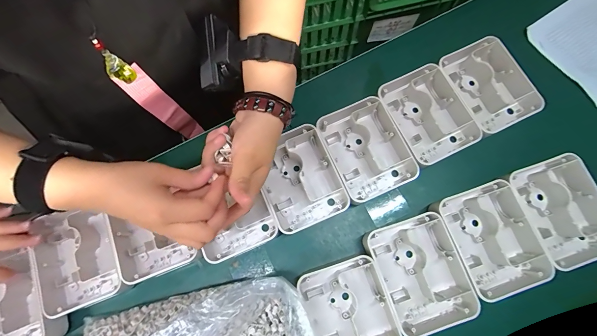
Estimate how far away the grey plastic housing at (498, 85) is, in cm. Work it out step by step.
Opposite edges: (465, 47), (518, 122)
True size ≈ 13.2 cm
Apparent size = √((518 - 465)² + (122 - 47)²) = 92 px
Focal length ≈ 300 px
Distance from the camera = focal length × true size / apparent size = 300 × 13.2 / 92 = 43.0 cm
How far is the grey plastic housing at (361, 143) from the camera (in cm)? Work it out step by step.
Opposite edges: (347, 106), (389, 191)
True size ≈ 13.2 cm
Apparent size = √((389 - 347)² + (191 - 106)²) = 95 px
Distance from the camera = focal length × true size / apparent size = 300 × 13.2 / 95 = 41.7 cm
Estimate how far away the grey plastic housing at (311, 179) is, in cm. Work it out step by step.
Opposite edges: (282, 134), (322, 221)
True size ≈ 13.1 cm
Apparent size = √((322 - 282)² + (221 - 134)²) = 96 px
Distance from the camera = focal length × true size / apparent size = 300 × 13.1 / 96 = 40.9 cm
